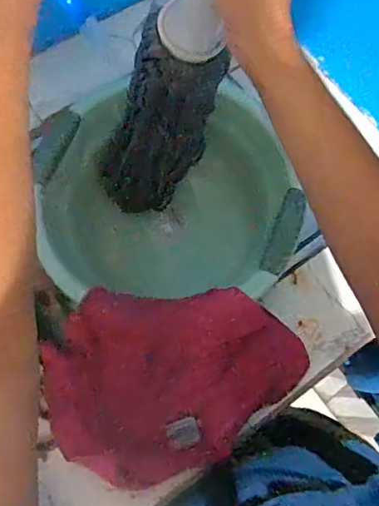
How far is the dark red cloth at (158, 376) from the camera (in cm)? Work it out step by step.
Edges: (41, 368), (309, 368)
True size ≈ 31.4 cm
Size in the image = 309 − 41 = 268 px
Focal length ≈ 490 px
Distance from the camera = focal length × true size / size in the image = 490 × 31.4 / 268 = 57.4 cm
